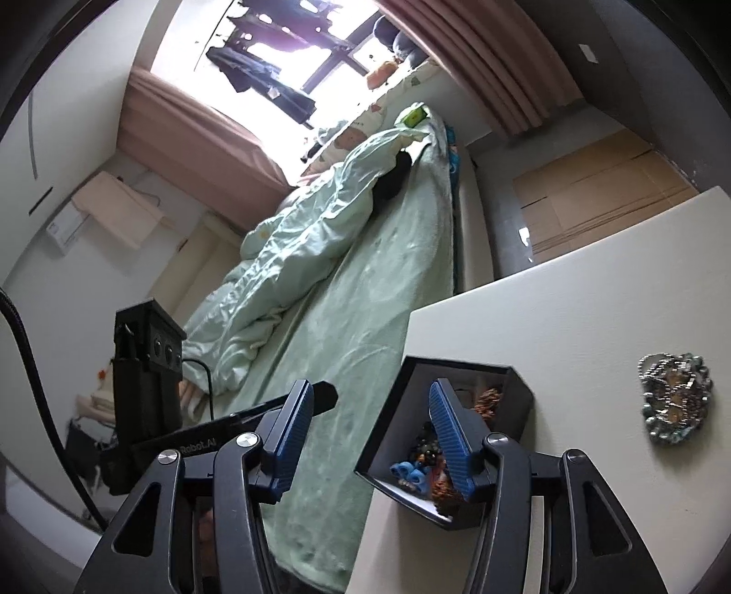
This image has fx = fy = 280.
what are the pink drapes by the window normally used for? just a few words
blocking light and giving privacy
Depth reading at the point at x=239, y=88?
141 cm.
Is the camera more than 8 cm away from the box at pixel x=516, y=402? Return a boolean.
True
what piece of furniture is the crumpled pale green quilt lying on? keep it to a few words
the bed
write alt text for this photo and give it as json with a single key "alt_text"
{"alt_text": "tilted wide-angle view of a bedroom from a robot gripper, with a white table holding a dark open box and some beaded jewelry, and an unmade bed near a bright window"}
